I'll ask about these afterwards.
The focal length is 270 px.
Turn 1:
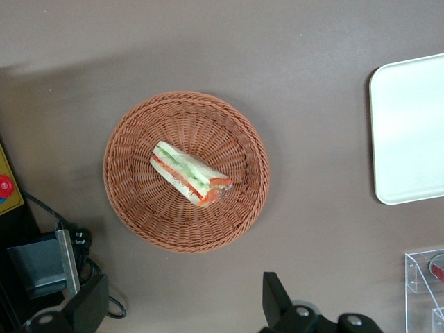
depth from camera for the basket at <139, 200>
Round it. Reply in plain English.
Close to 52cm.
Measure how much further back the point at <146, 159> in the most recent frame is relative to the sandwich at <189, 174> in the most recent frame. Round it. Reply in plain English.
The point at <146, 159> in the most recent frame sits 9cm further back.
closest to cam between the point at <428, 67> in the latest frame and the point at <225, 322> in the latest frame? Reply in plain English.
The point at <428, 67> in the latest frame is nearer.
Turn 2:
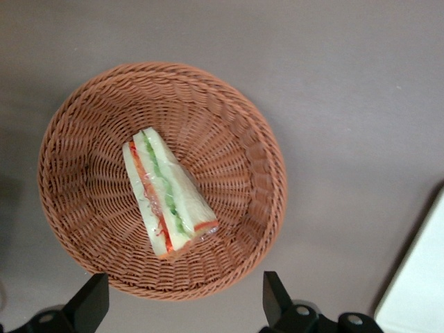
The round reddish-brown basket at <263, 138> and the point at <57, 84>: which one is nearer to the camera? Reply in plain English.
The round reddish-brown basket at <263, 138> is in front.
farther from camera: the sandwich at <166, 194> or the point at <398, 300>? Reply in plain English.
Looks like the point at <398, 300>.
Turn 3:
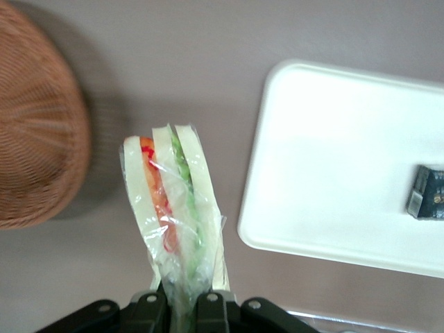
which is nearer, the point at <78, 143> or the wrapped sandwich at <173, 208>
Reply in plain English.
The nearer one is the wrapped sandwich at <173, 208>.
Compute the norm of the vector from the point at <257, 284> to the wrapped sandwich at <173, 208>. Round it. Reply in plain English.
Straight line: 35cm.
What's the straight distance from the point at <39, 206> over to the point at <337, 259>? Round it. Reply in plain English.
Estimated: 44cm.
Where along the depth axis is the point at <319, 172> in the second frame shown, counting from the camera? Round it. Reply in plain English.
The depth is 36cm.
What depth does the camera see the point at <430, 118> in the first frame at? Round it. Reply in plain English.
The point at <430, 118> in the first frame sits about 49cm away.
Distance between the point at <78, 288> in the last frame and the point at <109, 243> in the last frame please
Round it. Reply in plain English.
They're about 11cm apart.
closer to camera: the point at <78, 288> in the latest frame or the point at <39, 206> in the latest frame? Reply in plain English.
Should be the point at <39, 206> in the latest frame.
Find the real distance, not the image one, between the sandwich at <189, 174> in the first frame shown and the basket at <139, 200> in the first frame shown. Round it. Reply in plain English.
~16cm
